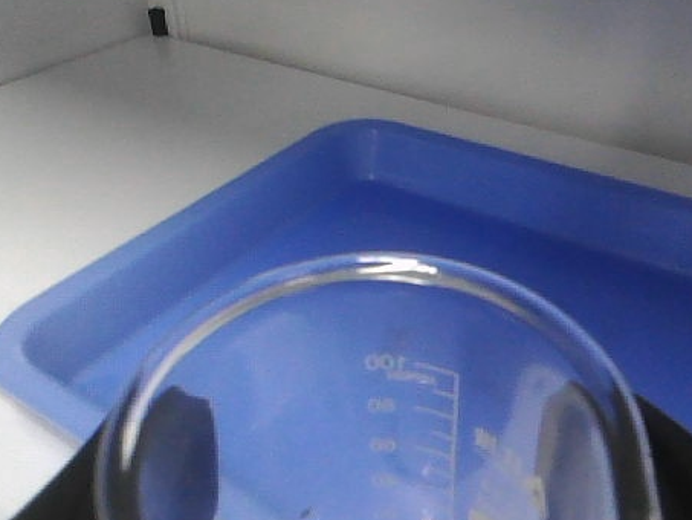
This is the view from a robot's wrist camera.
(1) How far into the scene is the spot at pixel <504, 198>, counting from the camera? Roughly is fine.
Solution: approx. 16 inches
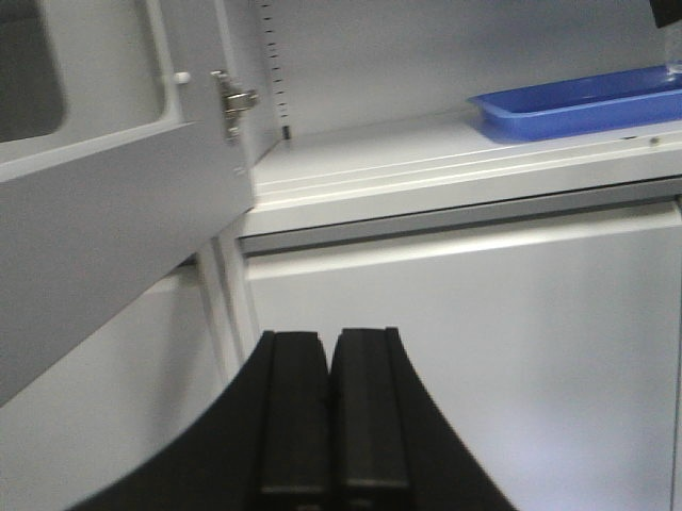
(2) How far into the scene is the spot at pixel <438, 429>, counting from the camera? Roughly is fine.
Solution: approx. 3 inches
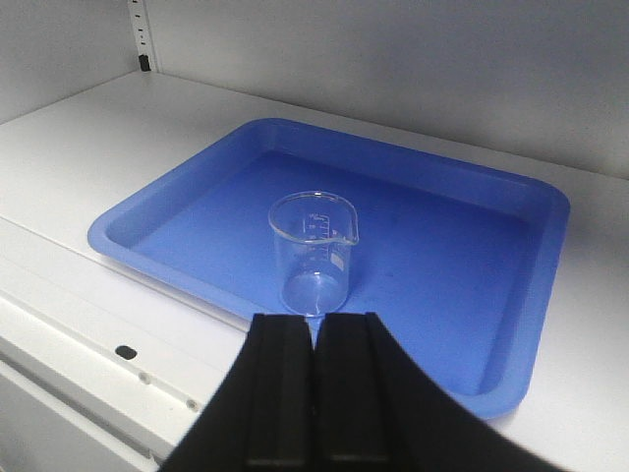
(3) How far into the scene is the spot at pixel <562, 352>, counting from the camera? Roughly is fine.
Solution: approx. 13 inches
